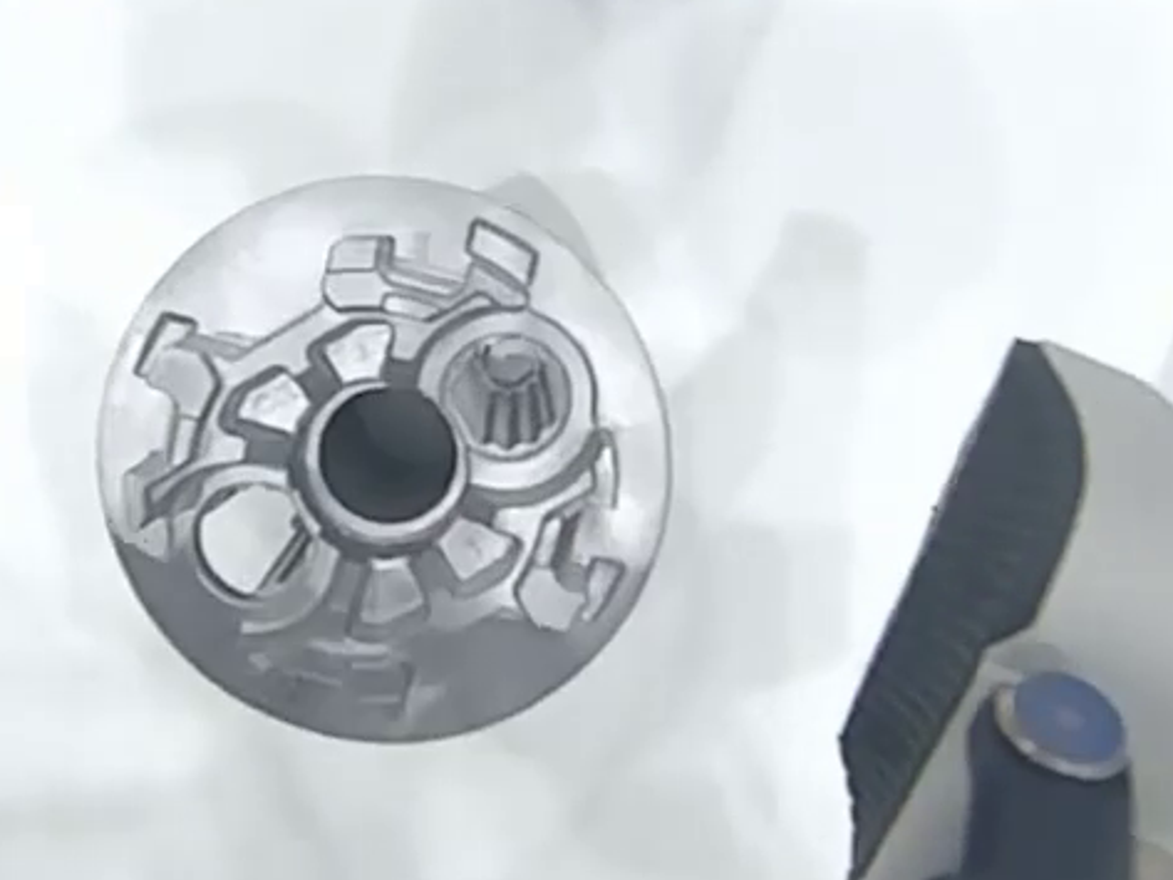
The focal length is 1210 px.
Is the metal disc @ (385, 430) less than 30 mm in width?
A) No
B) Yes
A)
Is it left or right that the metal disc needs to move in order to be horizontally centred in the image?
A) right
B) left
A)
